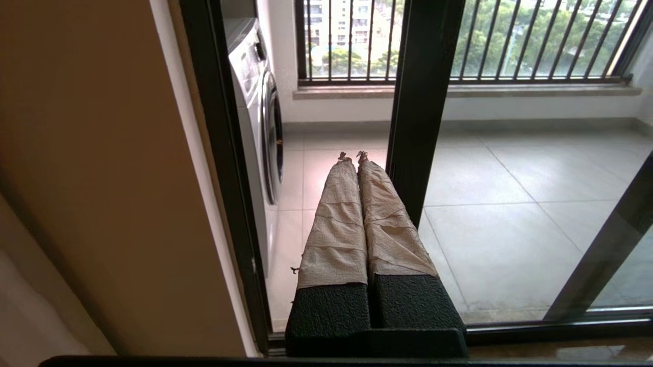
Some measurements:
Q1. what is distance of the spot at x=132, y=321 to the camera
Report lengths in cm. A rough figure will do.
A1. Approx. 94 centimeters.

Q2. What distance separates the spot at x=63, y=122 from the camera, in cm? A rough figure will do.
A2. Approx. 53 centimeters.

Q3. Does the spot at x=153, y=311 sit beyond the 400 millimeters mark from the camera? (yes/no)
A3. Yes.

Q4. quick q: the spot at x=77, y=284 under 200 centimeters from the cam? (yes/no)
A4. Yes.

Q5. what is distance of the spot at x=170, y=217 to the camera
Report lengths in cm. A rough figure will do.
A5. Approx. 67 centimeters.

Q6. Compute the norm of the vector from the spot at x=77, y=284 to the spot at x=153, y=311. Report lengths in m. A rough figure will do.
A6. Approx. 0.20 meters.

